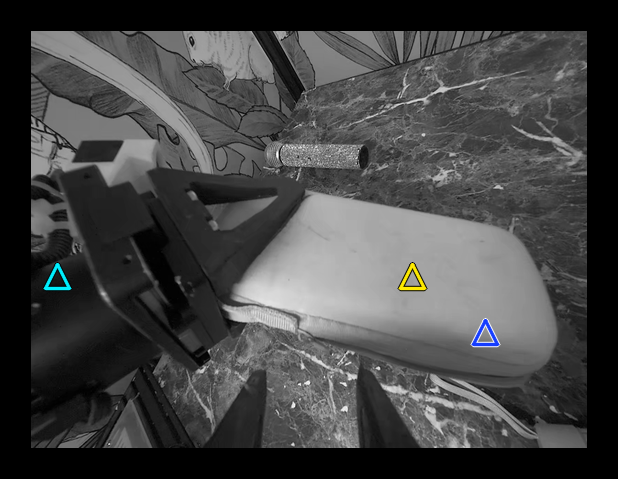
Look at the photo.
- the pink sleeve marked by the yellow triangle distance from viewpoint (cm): 11.1
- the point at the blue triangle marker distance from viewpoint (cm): 9.7
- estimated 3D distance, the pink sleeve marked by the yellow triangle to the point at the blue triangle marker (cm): 3.5
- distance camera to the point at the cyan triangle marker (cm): 9.2
